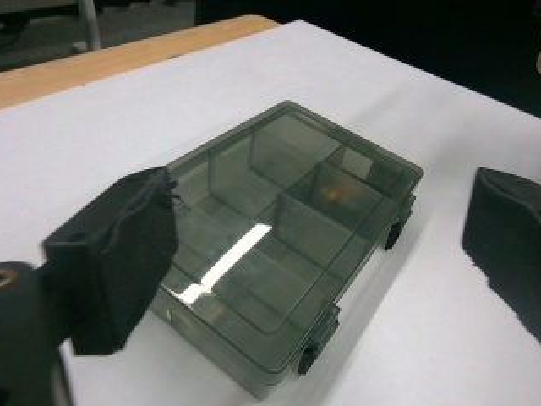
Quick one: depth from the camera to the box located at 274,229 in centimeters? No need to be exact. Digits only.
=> 25
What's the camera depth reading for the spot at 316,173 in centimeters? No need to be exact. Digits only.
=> 27
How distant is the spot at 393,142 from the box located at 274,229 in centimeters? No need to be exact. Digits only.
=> 20
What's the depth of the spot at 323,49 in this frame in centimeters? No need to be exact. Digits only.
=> 56
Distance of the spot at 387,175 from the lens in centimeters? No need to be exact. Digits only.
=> 29
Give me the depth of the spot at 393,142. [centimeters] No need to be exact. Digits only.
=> 39
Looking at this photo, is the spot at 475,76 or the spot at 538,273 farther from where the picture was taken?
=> spot at 475,76
